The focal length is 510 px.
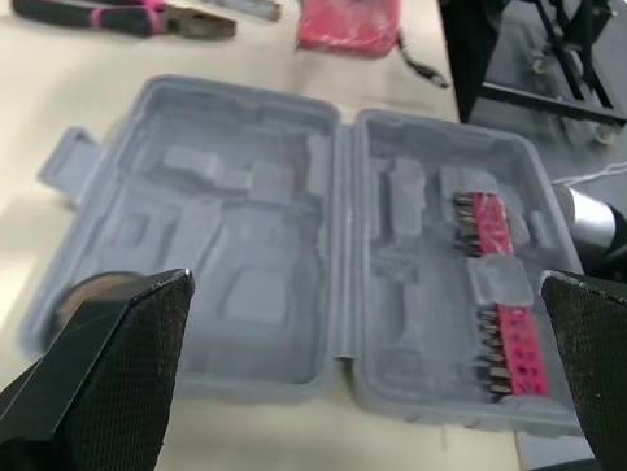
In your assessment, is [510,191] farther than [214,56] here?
No

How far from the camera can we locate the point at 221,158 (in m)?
0.297

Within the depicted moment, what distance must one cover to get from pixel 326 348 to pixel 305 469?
0.153 ft

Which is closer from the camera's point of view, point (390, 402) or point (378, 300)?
point (390, 402)

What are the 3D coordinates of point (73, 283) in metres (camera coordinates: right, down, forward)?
(-0.102, 0.020, 0.217)

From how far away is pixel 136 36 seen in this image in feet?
1.231

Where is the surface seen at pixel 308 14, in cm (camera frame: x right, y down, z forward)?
(-0.3, -13.6, 31.8)

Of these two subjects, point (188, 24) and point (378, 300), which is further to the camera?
point (188, 24)

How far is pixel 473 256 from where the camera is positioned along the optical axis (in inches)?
10.55

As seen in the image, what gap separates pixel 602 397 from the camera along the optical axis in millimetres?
80

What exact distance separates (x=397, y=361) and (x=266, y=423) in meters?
0.061

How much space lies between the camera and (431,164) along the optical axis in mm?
319

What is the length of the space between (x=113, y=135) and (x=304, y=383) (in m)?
0.187

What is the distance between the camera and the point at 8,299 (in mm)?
215

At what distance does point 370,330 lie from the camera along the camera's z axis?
8.55 inches

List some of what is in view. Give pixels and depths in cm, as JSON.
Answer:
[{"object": "case", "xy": [294, 236], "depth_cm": 26.2}]

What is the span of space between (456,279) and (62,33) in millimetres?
320

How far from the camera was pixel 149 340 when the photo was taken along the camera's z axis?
0.258 feet
